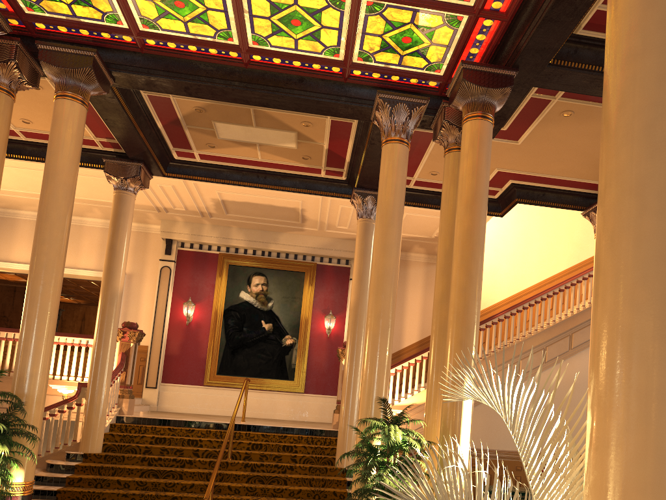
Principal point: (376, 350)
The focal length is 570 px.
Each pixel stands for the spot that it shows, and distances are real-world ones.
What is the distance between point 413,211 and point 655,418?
1153 centimetres

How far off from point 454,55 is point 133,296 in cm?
1091

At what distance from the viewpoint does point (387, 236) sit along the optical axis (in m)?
6.98

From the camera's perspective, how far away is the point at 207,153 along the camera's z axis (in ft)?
32.3

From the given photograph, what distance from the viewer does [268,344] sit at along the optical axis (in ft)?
48.1

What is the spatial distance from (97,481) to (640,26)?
30.2 ft

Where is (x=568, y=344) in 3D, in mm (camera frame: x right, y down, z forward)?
(4048, -130, 12016)

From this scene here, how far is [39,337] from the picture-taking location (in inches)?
250

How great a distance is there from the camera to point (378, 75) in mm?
7150

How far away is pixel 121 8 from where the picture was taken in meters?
6.18

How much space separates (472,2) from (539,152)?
357cm

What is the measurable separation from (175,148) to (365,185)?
11.0ft

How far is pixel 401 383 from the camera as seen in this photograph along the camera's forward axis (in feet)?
50.2

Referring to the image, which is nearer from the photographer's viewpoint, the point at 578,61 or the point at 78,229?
the point at 578,61

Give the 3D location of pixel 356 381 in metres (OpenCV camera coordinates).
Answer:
(-0.36, 0.53, 9.98)

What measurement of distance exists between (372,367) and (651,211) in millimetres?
5576

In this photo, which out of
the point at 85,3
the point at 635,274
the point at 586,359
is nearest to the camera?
the point at 635,274

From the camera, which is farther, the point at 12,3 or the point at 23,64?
the point at 23,64

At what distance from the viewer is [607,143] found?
1461 mm

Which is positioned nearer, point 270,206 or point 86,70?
point 86,70

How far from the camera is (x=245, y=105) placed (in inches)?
321

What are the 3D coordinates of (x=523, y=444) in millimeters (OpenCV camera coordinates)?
(466, 296, 1792)

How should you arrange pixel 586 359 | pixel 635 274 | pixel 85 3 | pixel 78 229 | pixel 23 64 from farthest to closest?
1. pixel 78 229
2. pixel 586 359
3. pixel 23 64
4. pixel 85 3
5. pixel 635 274
